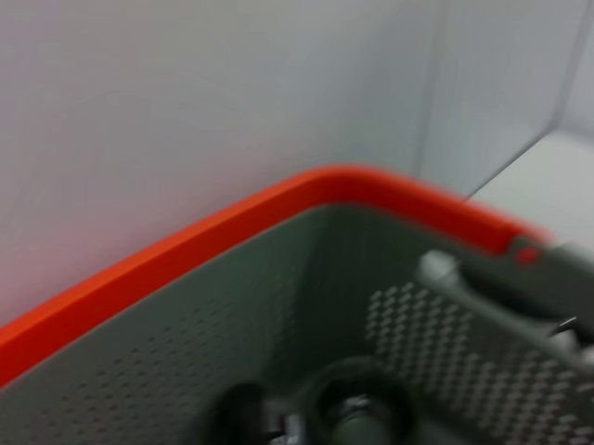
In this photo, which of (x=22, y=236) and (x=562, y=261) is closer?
(x=22, y=236)

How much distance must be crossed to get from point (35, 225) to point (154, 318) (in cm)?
7.9

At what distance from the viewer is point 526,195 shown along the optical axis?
65.4 centimetres

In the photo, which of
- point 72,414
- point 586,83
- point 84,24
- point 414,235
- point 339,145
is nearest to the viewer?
point 84,24

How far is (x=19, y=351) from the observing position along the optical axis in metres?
0.24

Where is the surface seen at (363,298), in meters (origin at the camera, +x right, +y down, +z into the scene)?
(0.048, 0.049, 0.378)

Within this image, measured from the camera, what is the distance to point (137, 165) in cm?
26.7

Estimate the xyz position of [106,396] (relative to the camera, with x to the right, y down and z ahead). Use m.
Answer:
(-0.095, 0.087, 0.292)

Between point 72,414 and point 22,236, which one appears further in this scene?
point 72,414

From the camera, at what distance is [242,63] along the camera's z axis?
288 mm

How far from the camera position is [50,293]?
10.38 inches

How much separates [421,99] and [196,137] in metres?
0.23

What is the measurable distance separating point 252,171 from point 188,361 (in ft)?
0.38

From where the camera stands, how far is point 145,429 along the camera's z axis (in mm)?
330

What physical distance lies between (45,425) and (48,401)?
14mm

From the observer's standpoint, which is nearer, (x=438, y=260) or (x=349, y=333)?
(x=438, y=260)

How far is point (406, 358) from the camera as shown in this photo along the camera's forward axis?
1.267 feet

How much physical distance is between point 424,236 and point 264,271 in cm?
9.7

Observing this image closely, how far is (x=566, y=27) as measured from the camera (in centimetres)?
62.0

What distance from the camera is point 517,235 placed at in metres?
0.29

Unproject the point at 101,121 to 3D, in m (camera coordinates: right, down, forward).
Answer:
(-0.081, -0.045, 0.242)

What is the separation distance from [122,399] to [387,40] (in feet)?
0.90

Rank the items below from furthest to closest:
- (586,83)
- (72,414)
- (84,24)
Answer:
(586,83) > (72,414) > (84,24)
